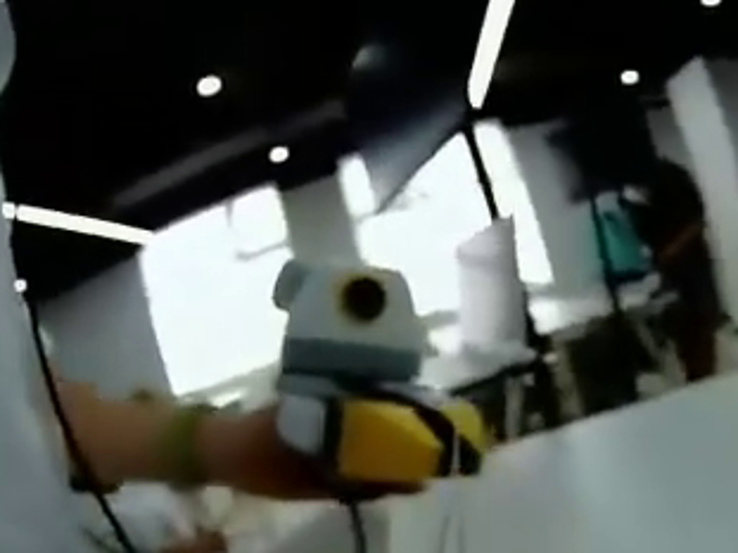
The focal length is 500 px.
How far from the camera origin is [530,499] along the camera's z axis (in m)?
0.513

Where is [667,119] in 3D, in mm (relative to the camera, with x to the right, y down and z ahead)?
(2605, -1558, 3841)

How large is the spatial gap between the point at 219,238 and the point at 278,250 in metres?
0.560

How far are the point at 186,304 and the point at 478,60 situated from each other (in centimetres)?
308.3

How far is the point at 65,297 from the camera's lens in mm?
4259

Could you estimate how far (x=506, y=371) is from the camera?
0.792 metres

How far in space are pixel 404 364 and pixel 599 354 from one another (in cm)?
246.0

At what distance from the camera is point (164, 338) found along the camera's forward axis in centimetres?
426.6

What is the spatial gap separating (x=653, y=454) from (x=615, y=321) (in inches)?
59.12

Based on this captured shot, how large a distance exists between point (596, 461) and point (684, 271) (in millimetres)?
2032

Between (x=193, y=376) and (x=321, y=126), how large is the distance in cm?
237.0

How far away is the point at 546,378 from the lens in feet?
3.142

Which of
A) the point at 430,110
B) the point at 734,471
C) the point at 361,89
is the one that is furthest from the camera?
the point at 361,89

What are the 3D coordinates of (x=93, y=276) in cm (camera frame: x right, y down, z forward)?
(-260.4, -11.2, 426.0)

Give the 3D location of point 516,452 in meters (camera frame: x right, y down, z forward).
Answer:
(0.217, 0.258, 0.689)

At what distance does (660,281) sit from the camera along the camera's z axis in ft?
7.041

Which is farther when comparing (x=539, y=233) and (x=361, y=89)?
(x=539, y=233)

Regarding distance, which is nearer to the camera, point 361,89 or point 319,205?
point 361,89

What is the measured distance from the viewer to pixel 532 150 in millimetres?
4059

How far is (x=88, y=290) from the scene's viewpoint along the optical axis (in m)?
4.253

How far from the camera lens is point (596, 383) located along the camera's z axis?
239.4 cm

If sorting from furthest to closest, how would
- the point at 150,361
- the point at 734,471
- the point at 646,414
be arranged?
the point at 150,361, the point at 646,414, the point at 734,471

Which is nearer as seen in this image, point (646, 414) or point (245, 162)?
point (646, 414)
